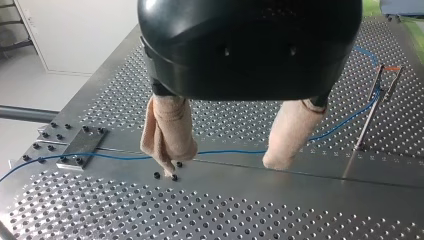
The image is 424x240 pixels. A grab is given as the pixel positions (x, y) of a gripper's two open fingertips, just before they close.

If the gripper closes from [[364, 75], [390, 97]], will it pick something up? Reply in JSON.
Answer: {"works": true}

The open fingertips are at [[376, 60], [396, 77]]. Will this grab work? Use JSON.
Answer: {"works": false, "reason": "finger_hits_object"}

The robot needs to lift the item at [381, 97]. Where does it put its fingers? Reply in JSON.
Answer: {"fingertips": [[360, 87], [401, 78]]}

